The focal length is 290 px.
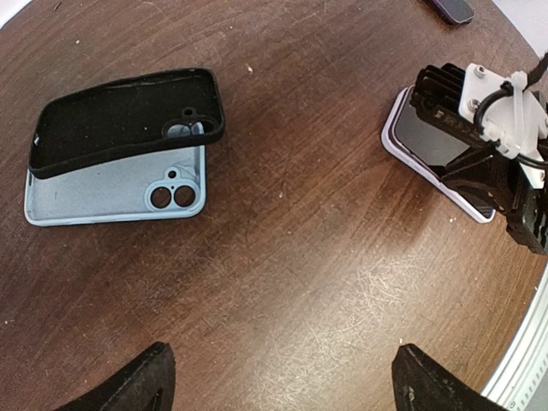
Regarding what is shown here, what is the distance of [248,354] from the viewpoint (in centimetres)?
19.6

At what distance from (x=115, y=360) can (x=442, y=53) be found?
1.492 ft

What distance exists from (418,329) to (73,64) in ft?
1.307

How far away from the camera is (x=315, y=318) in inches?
8.21

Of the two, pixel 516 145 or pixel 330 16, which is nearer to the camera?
pixel 516 145

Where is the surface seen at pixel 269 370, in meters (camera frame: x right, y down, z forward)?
(-0.009, 0.118, 0.197)

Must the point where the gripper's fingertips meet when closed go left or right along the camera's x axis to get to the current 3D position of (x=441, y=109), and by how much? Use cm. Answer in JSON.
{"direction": "right", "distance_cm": 8.1}

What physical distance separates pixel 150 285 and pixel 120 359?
0.066m

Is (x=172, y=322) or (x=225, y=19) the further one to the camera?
(x=225, y=19)

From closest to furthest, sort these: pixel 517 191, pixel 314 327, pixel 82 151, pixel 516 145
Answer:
pixel 516 145 < pixel 517 191 < pixel 82 151 < pixel 314 327

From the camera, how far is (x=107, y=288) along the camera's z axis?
182 mm

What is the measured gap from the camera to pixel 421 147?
232 mm

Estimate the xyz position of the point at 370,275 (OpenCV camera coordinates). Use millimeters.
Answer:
(71, 49, 221)

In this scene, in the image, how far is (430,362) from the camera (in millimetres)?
74

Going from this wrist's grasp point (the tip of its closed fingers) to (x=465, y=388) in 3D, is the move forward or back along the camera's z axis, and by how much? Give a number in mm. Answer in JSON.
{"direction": "back", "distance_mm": 35}

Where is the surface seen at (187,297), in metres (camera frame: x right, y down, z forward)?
(-0.068, 0.060, 0.193)

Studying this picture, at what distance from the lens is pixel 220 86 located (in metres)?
0.218

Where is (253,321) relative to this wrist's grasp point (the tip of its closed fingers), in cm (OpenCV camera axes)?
(-2.2, 2.5, 10.7)

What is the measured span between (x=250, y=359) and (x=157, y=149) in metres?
0.163

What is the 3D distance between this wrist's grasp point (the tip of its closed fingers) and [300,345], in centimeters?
12.1

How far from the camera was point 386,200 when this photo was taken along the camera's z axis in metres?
0.232

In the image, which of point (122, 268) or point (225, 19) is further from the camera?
point (225, 19)

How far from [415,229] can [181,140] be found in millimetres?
202

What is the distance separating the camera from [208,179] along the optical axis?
0.679ft

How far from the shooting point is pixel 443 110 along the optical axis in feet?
0.412

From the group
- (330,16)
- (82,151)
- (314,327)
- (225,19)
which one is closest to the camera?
(82,151)

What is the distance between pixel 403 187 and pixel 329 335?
139 millimetres
